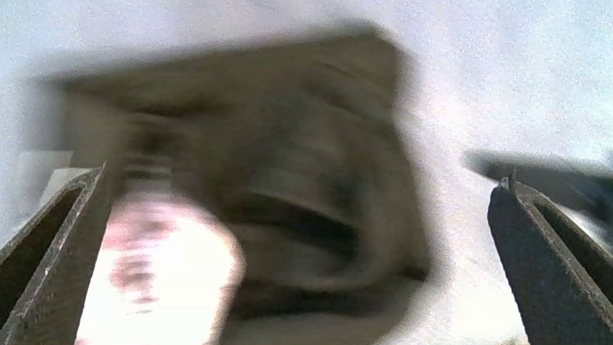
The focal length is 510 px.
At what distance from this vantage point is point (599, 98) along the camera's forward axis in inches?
21.50

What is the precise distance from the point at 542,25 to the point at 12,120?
487 millimetres

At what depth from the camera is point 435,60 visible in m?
0.469

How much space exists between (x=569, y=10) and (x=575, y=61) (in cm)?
5.1

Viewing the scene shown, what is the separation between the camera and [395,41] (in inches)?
17.78

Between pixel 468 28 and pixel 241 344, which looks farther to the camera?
pixel 468 28

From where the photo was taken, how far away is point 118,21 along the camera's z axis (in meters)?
0.351

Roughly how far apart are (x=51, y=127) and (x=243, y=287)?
173mm

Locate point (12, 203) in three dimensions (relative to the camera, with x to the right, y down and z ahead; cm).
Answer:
(-19.2, 2.0, 31.3)

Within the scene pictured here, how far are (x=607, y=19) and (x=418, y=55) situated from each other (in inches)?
9.22

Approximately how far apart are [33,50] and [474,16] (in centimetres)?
38.4

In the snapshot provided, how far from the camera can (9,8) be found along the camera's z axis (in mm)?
335

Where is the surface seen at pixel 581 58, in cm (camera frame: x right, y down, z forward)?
(27.9, -11.5, 54.0)

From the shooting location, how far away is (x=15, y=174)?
31.9 centimetres

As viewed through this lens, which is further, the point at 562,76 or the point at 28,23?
the point at 562,76

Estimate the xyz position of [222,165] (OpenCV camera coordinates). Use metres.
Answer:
(-0.059, -0.005, 0.354)

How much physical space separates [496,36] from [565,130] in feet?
0.400

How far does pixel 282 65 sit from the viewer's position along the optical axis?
0.388m

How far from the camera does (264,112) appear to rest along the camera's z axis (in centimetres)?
37.2

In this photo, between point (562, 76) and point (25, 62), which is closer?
point (25, 62)

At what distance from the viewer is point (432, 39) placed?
470 mm
